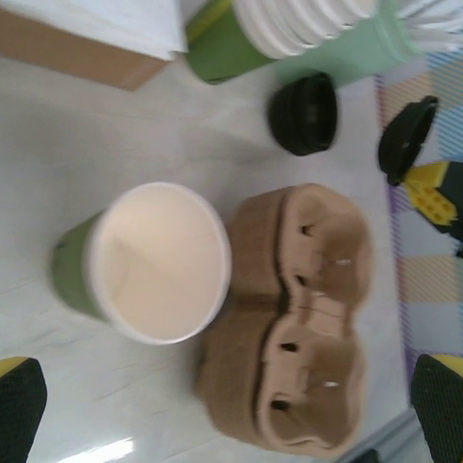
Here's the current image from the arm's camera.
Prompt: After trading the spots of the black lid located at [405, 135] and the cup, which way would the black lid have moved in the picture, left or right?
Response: Left.

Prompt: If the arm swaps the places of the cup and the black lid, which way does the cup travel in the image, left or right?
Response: Right.

